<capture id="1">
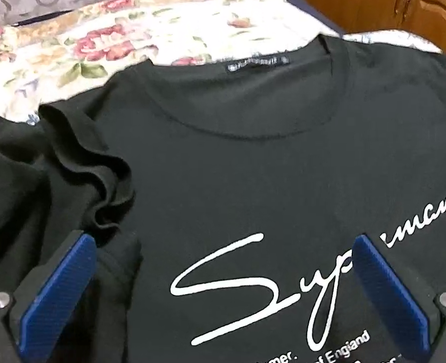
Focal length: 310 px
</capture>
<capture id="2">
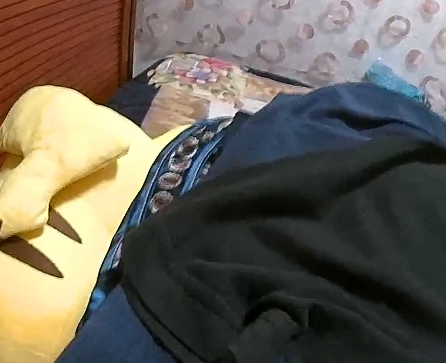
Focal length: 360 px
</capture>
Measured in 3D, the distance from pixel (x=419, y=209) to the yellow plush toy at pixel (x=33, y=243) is 0.34 m.
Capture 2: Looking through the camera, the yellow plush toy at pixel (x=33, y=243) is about 0.33 m away.
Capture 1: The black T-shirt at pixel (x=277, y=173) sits 0.19 m from the camera.
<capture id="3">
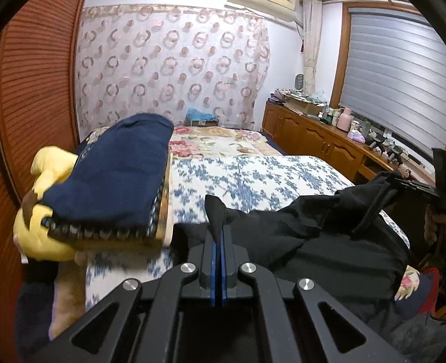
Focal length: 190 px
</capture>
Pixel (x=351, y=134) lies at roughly 1.29 m from the camera.
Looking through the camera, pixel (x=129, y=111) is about 1.78 m away.
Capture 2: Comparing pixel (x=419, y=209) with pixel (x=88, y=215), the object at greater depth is pixel (x=88, y=215).
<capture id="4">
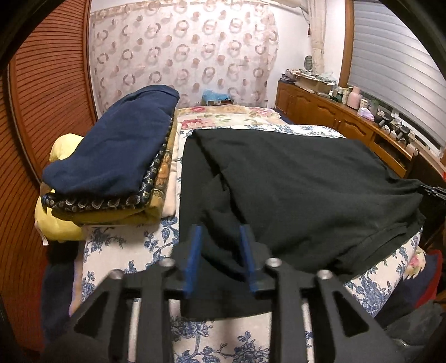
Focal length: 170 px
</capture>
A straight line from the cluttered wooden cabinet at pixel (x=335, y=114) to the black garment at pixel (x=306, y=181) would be 1.49 m long.
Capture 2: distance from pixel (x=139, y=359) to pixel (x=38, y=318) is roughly 0.23 m
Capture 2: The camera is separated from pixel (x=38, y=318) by 0.28 m.
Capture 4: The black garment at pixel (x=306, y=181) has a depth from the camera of 0.27 m.
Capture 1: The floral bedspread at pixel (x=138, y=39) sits 0.85 m from the camera.
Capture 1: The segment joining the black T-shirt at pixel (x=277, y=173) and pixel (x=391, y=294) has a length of 0.12 m.
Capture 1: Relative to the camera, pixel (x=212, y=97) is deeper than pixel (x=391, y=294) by 0.16 m.
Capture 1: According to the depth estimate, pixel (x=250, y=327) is 0.13 m from the camera.
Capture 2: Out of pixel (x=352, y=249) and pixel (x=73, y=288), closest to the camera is pixel (x=352, y=249).
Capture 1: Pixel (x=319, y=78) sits 0.25 m from the camera.
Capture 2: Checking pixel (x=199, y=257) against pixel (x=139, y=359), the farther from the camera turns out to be pixel (x=199, y=257).
